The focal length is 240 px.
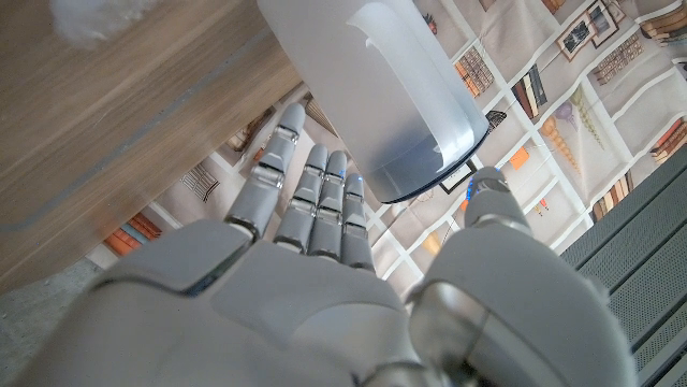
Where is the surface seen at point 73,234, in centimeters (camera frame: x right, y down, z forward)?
(-49.7, 5.6, 43.2)

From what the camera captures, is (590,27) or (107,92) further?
(590,27)

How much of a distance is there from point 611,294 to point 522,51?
4.371ft

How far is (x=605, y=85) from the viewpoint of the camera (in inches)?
27.99

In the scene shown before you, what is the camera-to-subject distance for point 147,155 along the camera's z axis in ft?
1.26

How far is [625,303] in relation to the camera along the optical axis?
45.75 inches

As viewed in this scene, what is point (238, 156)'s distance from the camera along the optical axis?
1.998 ft

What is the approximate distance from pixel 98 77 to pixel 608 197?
3.906ft

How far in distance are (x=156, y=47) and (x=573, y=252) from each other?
2130 mm

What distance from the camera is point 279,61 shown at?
1.415 ft

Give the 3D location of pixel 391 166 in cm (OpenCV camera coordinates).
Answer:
(4.6, -3.5, 25.5)

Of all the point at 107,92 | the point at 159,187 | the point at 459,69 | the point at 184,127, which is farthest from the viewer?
the point at 459,69

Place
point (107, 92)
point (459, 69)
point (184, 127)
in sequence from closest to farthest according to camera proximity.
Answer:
point (107, 92), point (184, 127), point (459, 69)

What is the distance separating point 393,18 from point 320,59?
87 mm

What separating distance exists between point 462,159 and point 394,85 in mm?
94

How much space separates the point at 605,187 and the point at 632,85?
28.8 cm

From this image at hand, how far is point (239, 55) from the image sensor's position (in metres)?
0.34

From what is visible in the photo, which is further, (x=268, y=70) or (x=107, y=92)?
(x=268, y=70)

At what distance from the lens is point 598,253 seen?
4.689 feet

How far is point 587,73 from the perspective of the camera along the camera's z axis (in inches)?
27.53

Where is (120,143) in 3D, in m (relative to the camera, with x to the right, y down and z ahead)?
(-0.300, -0.070, 0.314)

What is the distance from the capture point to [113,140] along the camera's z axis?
29.9cm
